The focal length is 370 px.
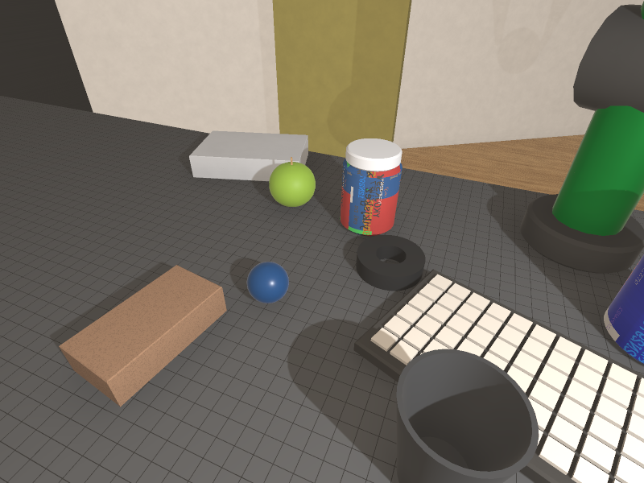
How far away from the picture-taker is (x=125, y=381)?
27.1 centimetres

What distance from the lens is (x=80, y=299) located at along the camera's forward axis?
0.364 metres

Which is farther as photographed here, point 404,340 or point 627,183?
point 627,183

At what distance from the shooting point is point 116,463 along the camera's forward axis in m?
0.245

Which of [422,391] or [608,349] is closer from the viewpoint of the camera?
[422,391]

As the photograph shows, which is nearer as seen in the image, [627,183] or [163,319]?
[163,319]

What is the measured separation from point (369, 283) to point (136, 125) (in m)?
0.627

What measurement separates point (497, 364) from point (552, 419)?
0.158ft

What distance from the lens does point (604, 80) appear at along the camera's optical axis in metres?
0.339

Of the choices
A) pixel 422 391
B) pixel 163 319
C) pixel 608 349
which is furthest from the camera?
pixel 608 349

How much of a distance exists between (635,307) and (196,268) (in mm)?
402

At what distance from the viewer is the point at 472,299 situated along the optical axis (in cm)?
34.6

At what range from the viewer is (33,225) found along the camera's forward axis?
0.464 m

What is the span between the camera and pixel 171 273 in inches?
13.71

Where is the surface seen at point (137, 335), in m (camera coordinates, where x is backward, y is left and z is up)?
(-0.289, 0.143, -0.073)

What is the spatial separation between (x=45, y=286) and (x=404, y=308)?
14.02 inches

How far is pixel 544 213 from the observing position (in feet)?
1.433

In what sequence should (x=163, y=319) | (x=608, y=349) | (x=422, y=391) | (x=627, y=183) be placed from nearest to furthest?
(x=422, y=391) < (x=163, y=319) < (x=608, y=349) < (x=627, y=183)

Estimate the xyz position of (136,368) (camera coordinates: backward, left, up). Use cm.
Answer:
(-27.6, 13.7, -9.4)

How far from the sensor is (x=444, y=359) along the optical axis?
8.76 inches

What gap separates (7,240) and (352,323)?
0.415 meters

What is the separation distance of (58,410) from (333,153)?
1.795 metres

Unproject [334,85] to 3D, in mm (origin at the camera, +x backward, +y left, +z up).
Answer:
(-1756, -59, 731)
